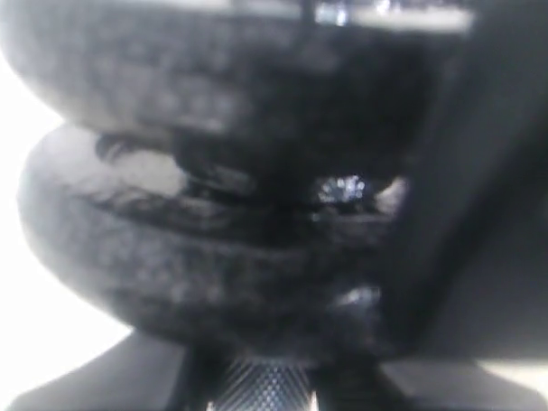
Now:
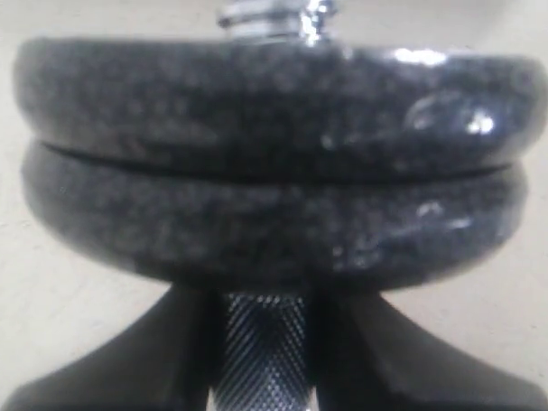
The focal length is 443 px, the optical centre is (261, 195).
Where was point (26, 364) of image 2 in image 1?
out of view
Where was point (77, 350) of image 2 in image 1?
out of view
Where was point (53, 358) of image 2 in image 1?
out of view
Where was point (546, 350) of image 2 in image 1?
out of view
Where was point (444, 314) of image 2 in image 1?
out of view
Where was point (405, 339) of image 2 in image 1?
on the gripper
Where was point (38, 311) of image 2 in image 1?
out of view
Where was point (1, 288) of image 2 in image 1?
out of view
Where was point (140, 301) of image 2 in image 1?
out of view
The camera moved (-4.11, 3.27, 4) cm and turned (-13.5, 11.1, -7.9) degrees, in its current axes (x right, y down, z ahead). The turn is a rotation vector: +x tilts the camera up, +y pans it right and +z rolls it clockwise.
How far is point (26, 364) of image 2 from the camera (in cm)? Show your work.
Same point in image 1: out of view, so can't triangulate
Estimated depth ≈ 18.3 cm
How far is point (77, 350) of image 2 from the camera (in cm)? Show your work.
Same point in image 1: out of view, so can't triangulate
Estimated depth ≈ 18.4 cm
